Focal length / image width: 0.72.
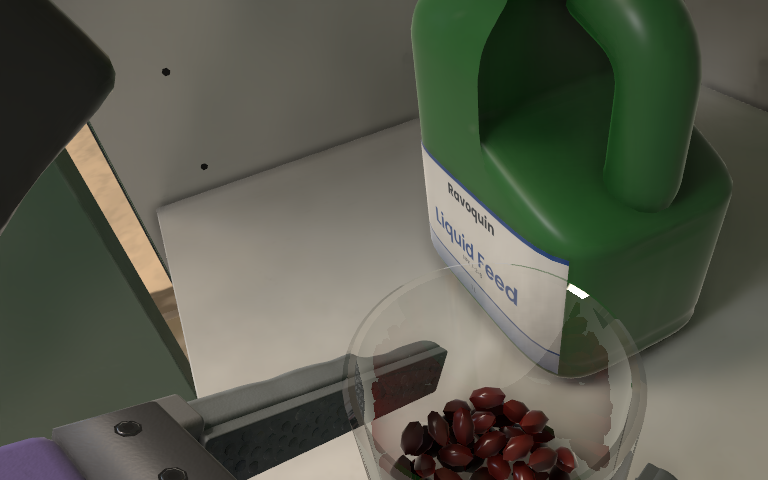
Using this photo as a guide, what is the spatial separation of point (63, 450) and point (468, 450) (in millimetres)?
125

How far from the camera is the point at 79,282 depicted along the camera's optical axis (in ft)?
1.238

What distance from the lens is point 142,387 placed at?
1.485 feet

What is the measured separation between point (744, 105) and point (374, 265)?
0.872 ft

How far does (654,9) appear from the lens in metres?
0.150

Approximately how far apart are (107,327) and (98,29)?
0.214 meters

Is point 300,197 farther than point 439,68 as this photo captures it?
Yes

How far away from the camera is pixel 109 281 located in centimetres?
38.0

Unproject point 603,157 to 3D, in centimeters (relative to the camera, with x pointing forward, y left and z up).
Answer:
(19.1, -7.5, 2.8)

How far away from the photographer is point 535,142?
19.4 centimetres

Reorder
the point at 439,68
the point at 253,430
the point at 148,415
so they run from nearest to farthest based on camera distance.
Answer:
the point at 148,415
the point at 253,430
the point at 439,68

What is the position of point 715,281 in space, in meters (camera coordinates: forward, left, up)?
(0.251, -0.149, -0.019)

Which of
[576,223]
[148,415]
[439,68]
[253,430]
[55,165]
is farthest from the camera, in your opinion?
[55,165]

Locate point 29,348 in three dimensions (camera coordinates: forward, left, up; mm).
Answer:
(411, 261, -80)

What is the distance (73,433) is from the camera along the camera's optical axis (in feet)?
0.318

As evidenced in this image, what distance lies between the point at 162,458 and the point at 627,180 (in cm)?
15.0

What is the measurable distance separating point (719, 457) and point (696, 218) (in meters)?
0.083

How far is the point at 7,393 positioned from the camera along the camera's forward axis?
439 mm

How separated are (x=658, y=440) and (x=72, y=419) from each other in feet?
1.496

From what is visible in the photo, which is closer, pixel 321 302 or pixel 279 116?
pixel 321 302

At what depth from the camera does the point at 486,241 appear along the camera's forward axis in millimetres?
217

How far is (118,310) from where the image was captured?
39.7 centimetres

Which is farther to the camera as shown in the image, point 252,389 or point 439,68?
point 439,68
